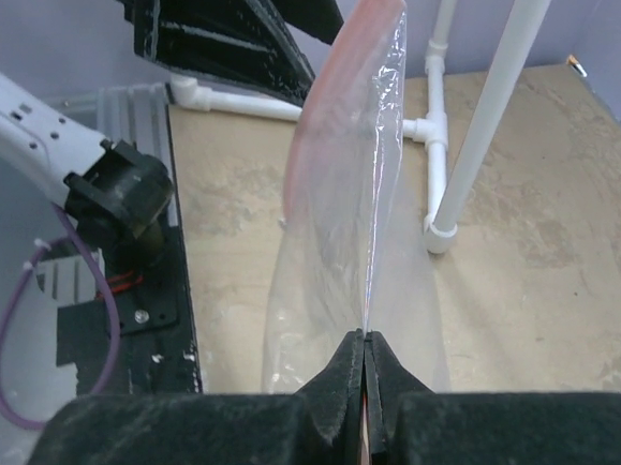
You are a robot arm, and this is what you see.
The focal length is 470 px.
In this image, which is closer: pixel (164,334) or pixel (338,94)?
pixel (338,94)
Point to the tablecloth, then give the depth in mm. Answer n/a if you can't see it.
n/a
